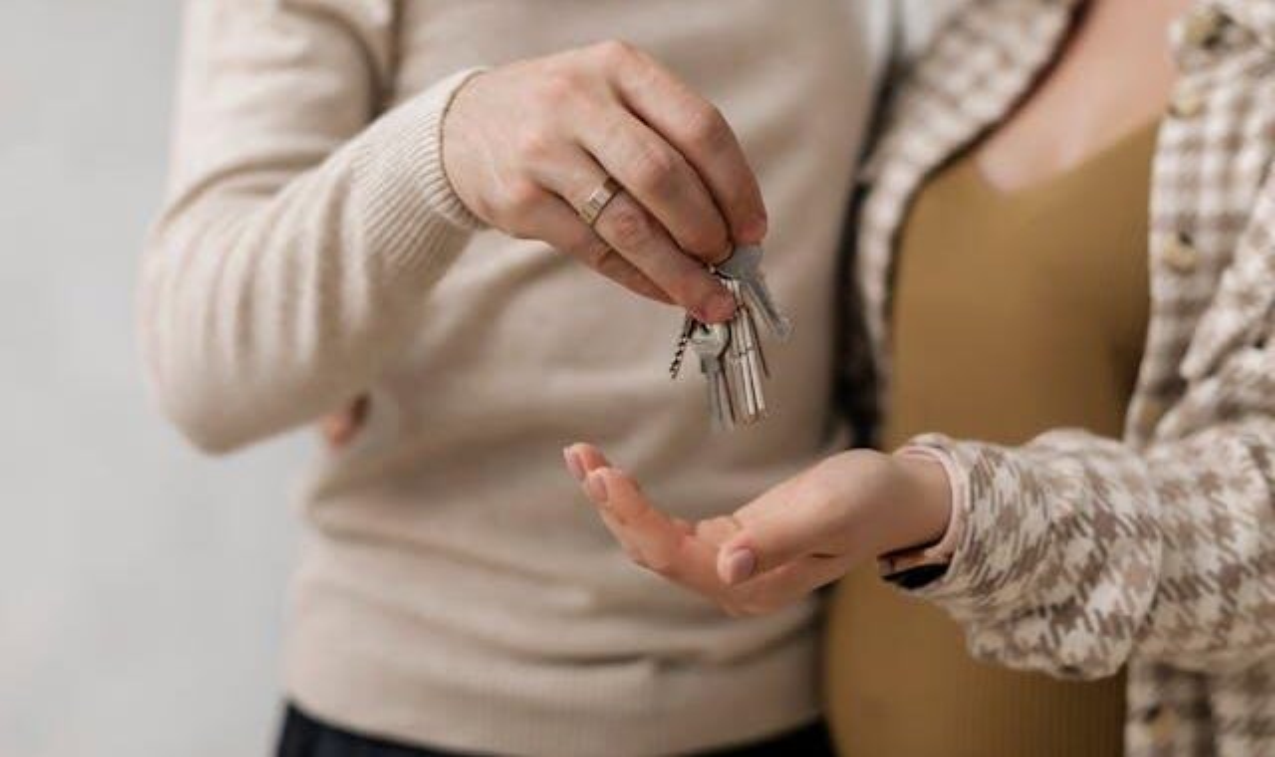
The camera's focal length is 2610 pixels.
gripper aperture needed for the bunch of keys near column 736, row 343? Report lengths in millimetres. roughly 40 millimetres
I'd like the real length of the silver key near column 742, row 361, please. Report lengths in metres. close to 0.054 metres
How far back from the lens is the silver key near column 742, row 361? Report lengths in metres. It's roughly 0.975 metres from the lens.
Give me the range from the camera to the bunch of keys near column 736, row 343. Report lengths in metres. Looks like 0.974 metres.
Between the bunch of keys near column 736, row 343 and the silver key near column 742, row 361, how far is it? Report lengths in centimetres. approx 0.7 centimetres
